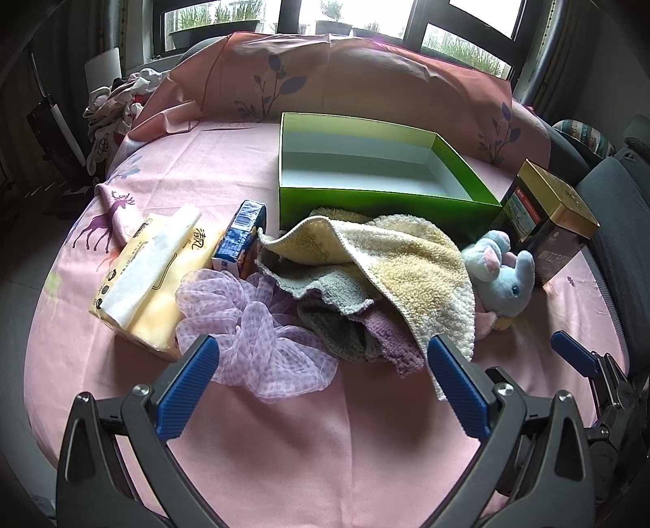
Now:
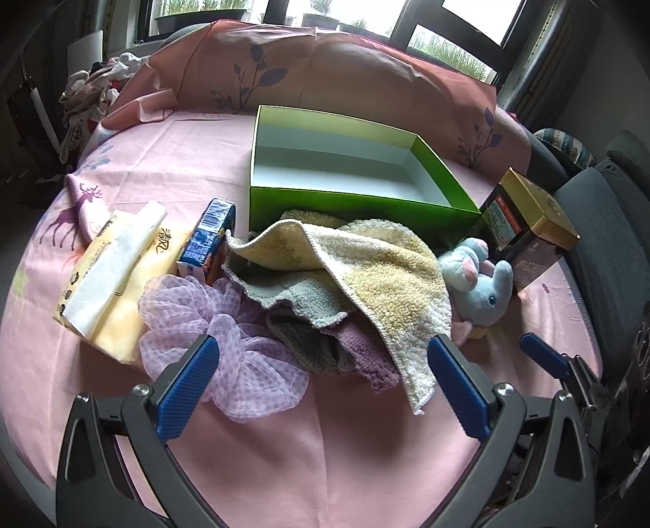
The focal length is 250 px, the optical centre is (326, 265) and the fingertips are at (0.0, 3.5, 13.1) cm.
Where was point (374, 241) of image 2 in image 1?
[397, 233]
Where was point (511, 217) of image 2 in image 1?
[530, 208]
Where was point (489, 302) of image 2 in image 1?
[512, 292]
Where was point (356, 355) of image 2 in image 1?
[383, 340]
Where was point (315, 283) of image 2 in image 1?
[343, 274]
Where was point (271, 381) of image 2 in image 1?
[302, 364]
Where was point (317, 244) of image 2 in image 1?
[344, 238]
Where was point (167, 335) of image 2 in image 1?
[202, 322]
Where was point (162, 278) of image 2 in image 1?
[198, 272]
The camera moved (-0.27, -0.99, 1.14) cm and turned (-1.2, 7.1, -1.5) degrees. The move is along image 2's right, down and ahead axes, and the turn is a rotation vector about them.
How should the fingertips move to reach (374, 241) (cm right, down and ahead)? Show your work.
Match in image 1: (397, 233)
Lens distortion: small
With the camera's turn undone = (397, 233) rotated by (1.2, -7.1, 1.5) degrees = (366, 230)
Disparity in y = 230 - 241 = -11 px
Pixels from centre = 230 - 265 = -35 px
Depth = (focal length * move down - pixels from centre * move ahead) / disparity = (250 * (-0.99) - (-35) * 1.14) / (-11) = (-247.5 - (-39.9)) / (-11) = -207.6 / (-11) = 18.9 cm
Right of the camera = (x - centre x) * depth / focal length = (374 - 326) * 18.9 / 250 = 3.6 cm
Down from the camera = (y - centre y) * depth / focal length = (241 - 265) * 18.9 / 250 = -1.8 cm
From the fingertips = (right, down, depth) - fingertips = (3.6, -1.8, 18.9) - (0.0, 3.5, 13.1) = (3.6, -5.3, 5.8) cm
Is that point where the fingertips would close? no
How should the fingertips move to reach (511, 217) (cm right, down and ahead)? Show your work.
Match in image 1: (530, 208)
Lens distortion: too large to triangulate
Depth ≈ 22.5 cm
Right of the camera ≈ 21.3 cm
Down from the camera ≈ -5.6 cm
From the fingertips = (right, down, depth) - fingertips = (21.3, -5.6, 22.5) - (0.0, 3.5, 13.1) = (21.3, -9.1, 9.4) cm
Is that point where the fingertips would close? no
